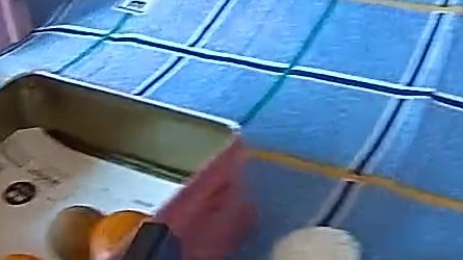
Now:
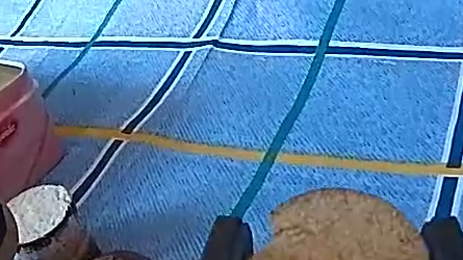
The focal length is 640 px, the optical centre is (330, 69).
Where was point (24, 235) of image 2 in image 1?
out of view
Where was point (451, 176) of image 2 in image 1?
out of view
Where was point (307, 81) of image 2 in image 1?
out of view
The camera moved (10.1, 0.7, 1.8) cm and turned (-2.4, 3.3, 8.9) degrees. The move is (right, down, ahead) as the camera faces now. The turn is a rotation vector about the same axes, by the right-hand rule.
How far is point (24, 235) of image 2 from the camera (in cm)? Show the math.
Same point in image 1: out of view, so can't triangulate
Depth ≈ 20.3 cm
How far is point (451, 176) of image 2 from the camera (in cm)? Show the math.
Same point in image 1: out of view, so can't triangulate
Depth ≈ 24.5 cm
